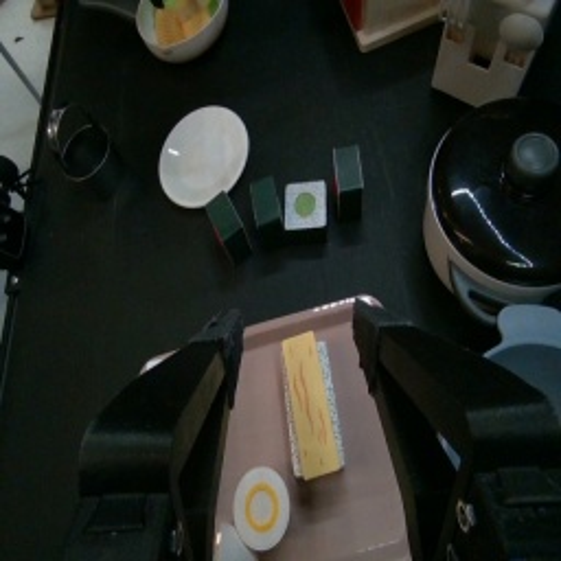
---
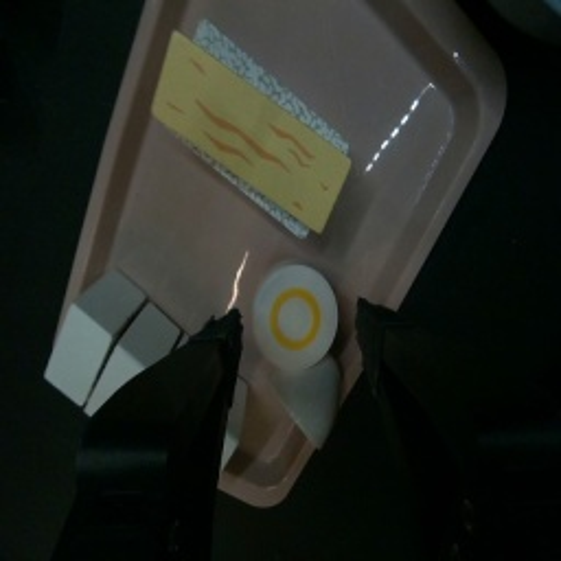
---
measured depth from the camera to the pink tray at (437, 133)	16.2 cm.
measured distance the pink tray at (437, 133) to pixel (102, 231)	16.9 cm.
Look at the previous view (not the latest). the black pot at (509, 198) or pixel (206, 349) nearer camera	Pixel (206, 349).
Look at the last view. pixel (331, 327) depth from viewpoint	16.8 cm.
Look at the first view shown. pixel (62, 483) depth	28.9 cm.
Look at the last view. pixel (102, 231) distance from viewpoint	17.3 cm.
